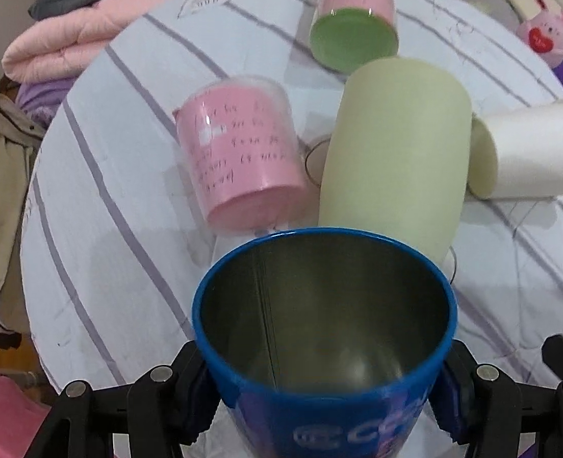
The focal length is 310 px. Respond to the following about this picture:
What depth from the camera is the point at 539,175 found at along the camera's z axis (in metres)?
0.139

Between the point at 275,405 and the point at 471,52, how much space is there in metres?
0.329

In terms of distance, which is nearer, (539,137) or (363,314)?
(363,314)

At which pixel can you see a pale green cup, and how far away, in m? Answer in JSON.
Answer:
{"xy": [395, 149], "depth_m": 0.125}

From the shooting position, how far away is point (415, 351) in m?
0.098

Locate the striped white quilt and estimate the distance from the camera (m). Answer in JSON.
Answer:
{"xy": [125, 226], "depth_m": 0.190}

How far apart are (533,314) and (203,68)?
1.016 feet

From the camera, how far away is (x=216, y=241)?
18.2 cm

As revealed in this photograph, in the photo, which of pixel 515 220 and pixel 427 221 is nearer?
pixel 427 221

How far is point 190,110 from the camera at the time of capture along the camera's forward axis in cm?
15.2

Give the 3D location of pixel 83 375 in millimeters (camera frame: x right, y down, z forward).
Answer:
(-132, 93, 159)

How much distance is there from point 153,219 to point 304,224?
0.316 ft

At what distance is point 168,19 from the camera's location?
0.895ft

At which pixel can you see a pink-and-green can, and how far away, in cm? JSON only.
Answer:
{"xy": [354, 17], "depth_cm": 17.4}

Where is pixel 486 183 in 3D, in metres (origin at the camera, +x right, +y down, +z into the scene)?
(0.120, -0.028, 0.156)

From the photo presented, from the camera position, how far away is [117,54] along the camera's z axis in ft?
0.855

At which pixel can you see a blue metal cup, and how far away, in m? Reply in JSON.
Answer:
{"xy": [329, 353], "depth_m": 0.116}

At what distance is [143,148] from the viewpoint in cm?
21.1

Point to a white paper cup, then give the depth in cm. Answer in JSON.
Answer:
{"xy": [532, 155], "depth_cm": 13.5}

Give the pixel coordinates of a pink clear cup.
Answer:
[242,155]

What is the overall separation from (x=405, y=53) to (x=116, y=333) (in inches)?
12.12

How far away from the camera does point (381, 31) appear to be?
179mm

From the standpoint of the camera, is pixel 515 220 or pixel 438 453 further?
pixel 515 220
